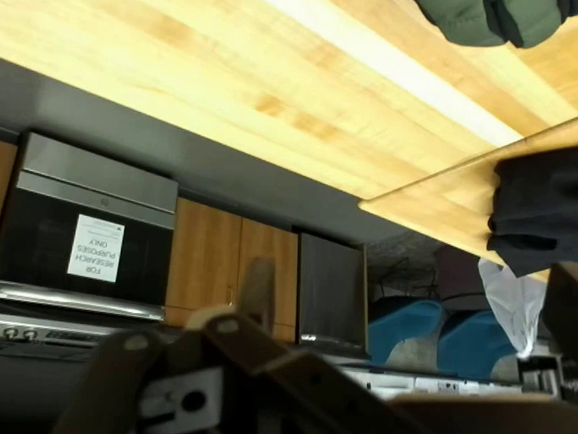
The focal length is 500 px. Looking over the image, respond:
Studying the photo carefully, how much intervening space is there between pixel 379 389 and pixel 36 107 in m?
3.82

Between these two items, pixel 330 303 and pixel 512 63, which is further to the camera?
pixel 330 303

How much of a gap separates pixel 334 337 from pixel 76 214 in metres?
1.90

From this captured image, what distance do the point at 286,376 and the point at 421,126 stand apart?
39.6cm

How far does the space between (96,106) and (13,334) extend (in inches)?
41.66

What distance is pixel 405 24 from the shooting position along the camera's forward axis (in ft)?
1.09

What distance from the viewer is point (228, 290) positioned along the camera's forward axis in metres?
2.98

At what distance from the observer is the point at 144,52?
1.225 feet

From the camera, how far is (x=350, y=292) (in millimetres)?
3751

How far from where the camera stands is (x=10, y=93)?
2193 millimetres

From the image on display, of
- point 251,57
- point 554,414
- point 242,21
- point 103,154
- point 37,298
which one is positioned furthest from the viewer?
point 103,154

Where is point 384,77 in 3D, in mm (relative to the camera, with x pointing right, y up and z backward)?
(74, 108, -386)

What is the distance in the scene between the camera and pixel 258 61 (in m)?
0.38

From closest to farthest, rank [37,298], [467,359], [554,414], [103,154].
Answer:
[554,414] < [37,298] < [103,154] < [467,359]

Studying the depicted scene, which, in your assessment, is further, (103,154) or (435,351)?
(435,351)

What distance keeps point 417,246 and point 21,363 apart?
2774mm

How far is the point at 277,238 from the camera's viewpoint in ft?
11.13

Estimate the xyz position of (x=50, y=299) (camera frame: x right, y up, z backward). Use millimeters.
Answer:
(-1044, -365, -2274)

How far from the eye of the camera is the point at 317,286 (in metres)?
3.53

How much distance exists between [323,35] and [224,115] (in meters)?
0.13

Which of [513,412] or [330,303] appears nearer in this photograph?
[513,412]

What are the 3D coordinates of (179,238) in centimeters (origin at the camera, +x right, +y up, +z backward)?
(-60.7, -12.3, -284.7)

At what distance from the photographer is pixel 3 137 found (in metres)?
2.47
